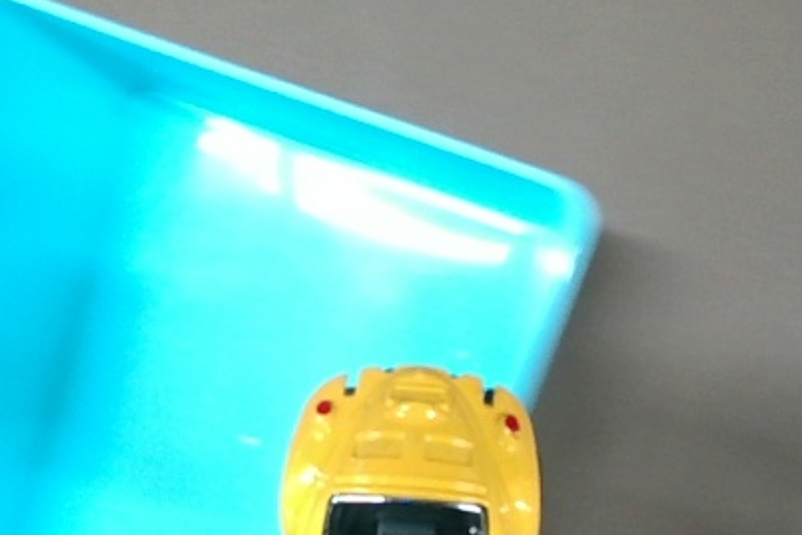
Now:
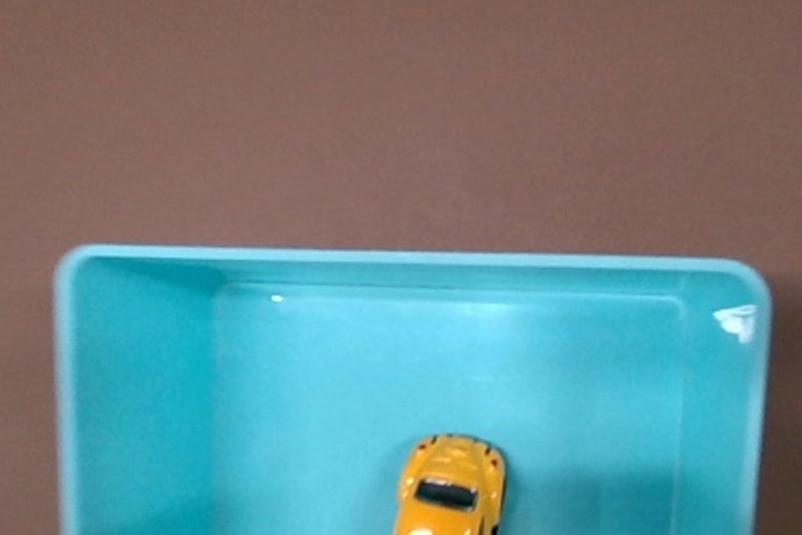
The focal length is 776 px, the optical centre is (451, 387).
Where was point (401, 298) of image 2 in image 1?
[306, 154]
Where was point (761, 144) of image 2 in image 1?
[666, 112]
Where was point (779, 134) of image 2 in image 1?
[684, 108]
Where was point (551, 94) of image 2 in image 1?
[495, 6]
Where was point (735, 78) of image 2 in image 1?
[661, 44]
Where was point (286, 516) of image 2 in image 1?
[144, 326]
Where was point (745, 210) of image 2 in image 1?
[634, 168]
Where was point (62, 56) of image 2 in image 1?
out of view
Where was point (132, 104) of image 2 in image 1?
out of view
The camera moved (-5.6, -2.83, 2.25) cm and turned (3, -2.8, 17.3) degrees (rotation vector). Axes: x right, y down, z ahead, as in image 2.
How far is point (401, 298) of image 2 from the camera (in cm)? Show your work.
Same point in image 1: (306, 154)
Lens distortion: small
With the camera's turn undone = (306, 154) rotated by (-3, 2.8, -17.3) degrees = (291, 246)
Disparity in x = 291 − 401 = -110 px
Pixels from centre = 291 − 451 = -160 px
Depth = (focal length × move right − pixels from centre × move ahead) / disparity = (776 × (-5.6) − (-160) × 2.25) / (-110) = (-4345.6 − (-360)) / (-110) = -3985.6 / (-110) = 36.2 cm
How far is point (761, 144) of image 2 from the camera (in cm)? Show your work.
Same point in image 1: (666, 112)
Lens distortion: small
With the camera's turn undone = (666, 112) rotated by (-3, 2.8, -17.3) degrees = (617, 97)
Disparity in x = 617 − 761 = -144 px
Pixels from centre = 617 − 451 = 166 px
Depth = (focal length × move right − pixels from centre × move ahead) / disparity = (776 × (-5.6) − 166 × 2.25) / (-144) = (-4345.6 − 373.5) / (-144) = -4719.1 / (-144) = 32.8 cm
